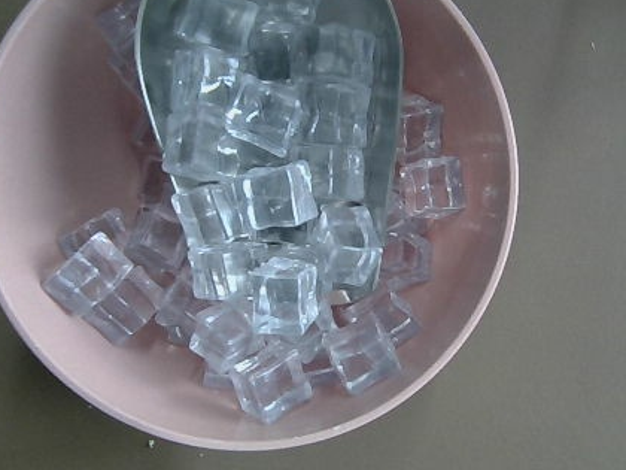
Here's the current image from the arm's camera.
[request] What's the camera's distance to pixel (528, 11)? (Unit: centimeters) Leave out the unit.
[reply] 35.9
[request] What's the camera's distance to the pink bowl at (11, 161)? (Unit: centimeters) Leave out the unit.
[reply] 27.4
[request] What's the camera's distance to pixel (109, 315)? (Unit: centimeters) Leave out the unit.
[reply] 29.1
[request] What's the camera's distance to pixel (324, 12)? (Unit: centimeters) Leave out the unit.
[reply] 26.4
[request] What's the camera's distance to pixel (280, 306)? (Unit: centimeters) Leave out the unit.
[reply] 26.0
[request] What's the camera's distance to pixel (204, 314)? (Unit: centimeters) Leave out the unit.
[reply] 27.3
